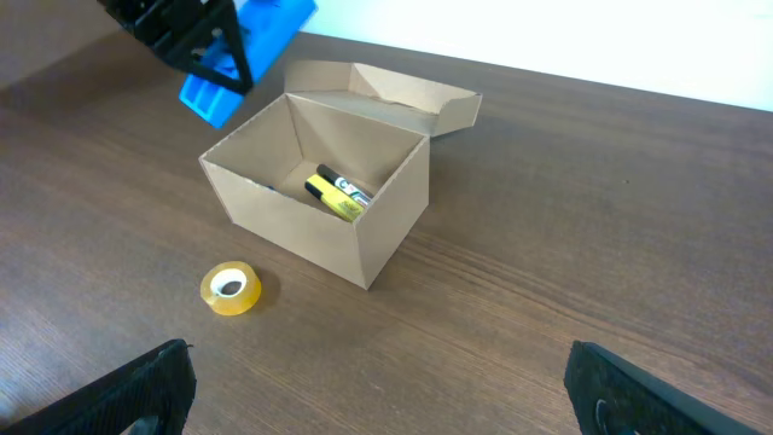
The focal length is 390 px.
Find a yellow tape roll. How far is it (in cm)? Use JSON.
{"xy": [232, 283], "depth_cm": 40.4}
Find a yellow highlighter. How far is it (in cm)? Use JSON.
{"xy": [333, 198], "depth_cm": 46.6}
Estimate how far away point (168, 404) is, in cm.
8.4
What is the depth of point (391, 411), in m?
0.320
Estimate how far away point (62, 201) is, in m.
0.523
